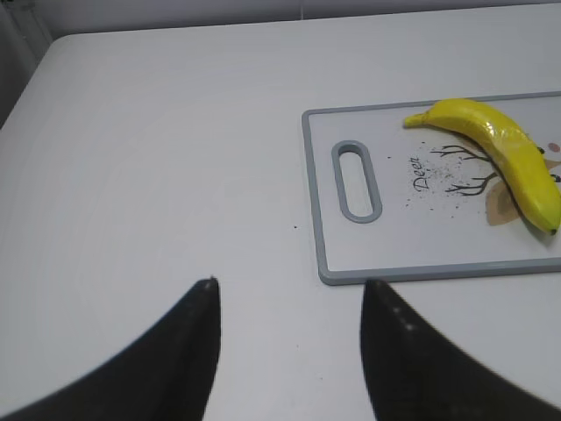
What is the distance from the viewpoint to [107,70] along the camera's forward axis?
0.60m

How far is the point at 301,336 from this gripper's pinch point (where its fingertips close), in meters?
0.24

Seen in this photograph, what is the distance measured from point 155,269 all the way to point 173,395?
33.1 cm

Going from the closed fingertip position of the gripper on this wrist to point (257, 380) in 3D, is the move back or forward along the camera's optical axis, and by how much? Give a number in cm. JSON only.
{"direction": "forward", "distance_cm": 20.7}

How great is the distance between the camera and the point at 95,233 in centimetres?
42.2

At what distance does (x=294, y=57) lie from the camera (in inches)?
23.45

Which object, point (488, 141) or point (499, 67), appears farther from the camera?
point (499, 67)

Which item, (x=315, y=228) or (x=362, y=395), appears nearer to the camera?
(x=362, y=395)

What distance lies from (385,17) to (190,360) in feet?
2.16

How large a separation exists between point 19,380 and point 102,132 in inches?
11.20

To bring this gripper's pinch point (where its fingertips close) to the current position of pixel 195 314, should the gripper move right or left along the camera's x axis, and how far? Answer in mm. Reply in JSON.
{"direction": "left", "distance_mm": 22}

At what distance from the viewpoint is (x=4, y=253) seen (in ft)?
1.35

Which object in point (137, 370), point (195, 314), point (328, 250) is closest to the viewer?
point (137, 370)

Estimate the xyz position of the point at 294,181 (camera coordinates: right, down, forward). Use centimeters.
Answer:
(1.2, -1.7, 45.1)

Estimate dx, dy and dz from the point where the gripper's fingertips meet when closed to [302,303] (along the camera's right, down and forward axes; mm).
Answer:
(14, 58, 245)

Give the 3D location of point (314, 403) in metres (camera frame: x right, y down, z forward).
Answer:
(0.023, 0.150, 0.315)

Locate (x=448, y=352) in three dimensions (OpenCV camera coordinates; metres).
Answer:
(0.031, 0.029, 0.082)

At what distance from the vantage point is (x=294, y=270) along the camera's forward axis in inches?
15.17

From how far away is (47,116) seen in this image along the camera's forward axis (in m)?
0.54

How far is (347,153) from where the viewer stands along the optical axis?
1.549 ft

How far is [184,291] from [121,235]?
0.308 feet

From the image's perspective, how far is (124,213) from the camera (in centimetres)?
43.7

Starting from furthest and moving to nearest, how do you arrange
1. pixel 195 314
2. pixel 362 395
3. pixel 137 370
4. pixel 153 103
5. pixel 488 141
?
pixel 153 103 > pixel 488 141 > pixel 362 395 > pixel 195 314 > pixel 137 370

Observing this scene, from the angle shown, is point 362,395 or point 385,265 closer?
point 362,395

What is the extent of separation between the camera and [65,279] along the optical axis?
0.39m

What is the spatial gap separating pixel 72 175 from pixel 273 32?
0.35 metres

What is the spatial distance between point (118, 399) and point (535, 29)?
27.94 inches
